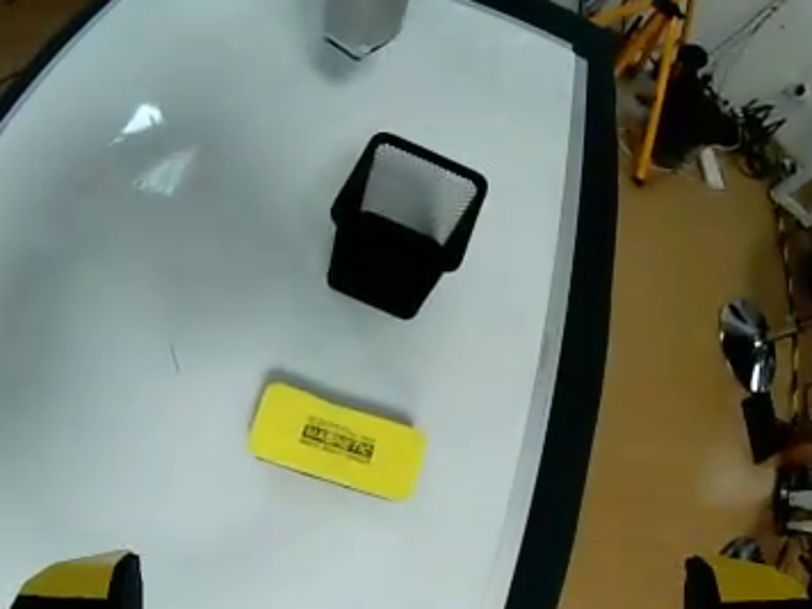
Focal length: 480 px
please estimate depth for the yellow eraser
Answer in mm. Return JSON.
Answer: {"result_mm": 296}
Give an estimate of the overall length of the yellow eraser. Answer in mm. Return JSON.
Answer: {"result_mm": 108}
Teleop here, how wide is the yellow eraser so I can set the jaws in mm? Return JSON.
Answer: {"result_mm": 48}
